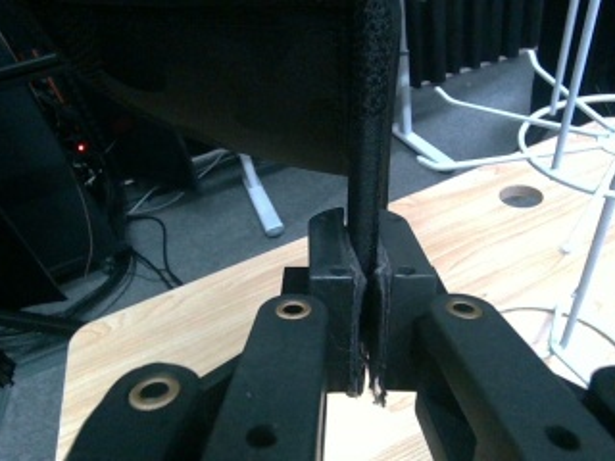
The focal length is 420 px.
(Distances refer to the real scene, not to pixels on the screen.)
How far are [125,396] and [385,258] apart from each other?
0.172 ft

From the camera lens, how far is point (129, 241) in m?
1.68

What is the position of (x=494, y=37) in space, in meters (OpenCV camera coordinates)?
(1.025, -1.057, 2.250)

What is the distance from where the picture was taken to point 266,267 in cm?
49.0

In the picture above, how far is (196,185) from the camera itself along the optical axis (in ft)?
5.34

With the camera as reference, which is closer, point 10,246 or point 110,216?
point 10,246

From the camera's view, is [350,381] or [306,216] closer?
[350,381]

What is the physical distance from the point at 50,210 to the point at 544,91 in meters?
1.74

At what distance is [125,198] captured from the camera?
1.88 meters

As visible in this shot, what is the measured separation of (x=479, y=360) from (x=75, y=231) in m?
1.53

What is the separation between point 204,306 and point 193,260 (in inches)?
42.52

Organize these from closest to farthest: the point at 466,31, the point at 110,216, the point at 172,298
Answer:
the point at 172,298, the point at 110,216, the point at 466,31

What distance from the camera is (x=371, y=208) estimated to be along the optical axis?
0.08 metres

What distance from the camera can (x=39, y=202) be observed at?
129.6 centimetres

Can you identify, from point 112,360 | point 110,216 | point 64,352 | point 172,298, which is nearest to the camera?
point 112,360

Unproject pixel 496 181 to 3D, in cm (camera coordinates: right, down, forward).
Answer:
(24.7, -6.4, 53.7)

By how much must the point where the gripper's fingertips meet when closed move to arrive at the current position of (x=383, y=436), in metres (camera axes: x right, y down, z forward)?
(0.046, 0.149, 0.200)

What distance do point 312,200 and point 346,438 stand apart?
137.8 centimetres

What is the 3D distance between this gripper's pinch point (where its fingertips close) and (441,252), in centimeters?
36.9

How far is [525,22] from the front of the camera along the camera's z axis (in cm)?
223.8

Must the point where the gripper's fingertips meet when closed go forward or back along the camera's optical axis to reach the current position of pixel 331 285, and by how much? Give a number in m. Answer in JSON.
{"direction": "back", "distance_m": 0.033}

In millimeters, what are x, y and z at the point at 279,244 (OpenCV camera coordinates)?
(-98, 51, 1477)

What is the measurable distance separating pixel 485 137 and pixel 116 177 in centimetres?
163.3

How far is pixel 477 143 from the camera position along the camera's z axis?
1789mm

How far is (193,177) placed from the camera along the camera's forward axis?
5.285 ft

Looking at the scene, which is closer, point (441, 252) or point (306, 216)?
point (441, 252)

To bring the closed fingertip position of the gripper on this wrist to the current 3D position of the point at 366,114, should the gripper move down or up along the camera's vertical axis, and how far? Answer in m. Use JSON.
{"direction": "up", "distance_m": 0.027}
